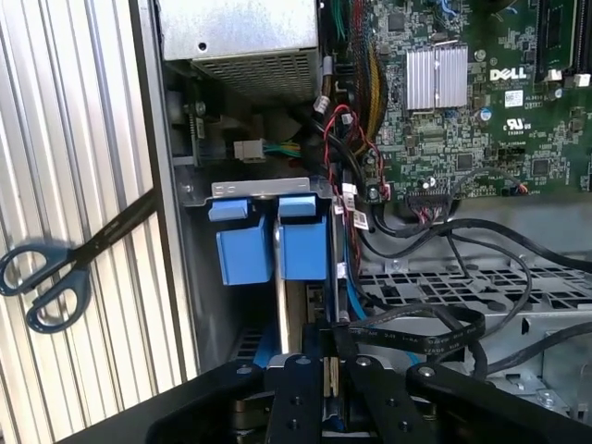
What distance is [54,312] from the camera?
35.1cm

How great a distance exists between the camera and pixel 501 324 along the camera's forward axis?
0.225m

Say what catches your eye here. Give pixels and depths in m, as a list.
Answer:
- green circuit board (480,121): 0.281 m
- hard drive (302,251): 0.168 m

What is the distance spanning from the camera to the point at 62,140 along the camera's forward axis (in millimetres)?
323

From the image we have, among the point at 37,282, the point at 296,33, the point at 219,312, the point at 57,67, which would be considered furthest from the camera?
the point at 37,282

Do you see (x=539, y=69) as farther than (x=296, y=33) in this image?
Yes

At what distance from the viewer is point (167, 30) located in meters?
0.144

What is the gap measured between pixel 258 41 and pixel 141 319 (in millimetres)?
293

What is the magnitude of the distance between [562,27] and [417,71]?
97 millimetres

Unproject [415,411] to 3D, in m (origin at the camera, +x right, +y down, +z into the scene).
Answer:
(0.026, 0.040, 0.079)

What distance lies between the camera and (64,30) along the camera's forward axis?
1.003ft

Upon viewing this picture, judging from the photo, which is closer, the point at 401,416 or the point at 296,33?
the point at 401,416

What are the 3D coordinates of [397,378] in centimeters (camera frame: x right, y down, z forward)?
(2.7, 4.0, 9.5)

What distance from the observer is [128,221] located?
1.077ft

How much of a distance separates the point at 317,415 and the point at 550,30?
0.309 m

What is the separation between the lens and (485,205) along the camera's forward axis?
1.002 feet

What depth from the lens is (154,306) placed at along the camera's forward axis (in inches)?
13.59

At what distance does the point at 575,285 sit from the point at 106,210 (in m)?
0.383
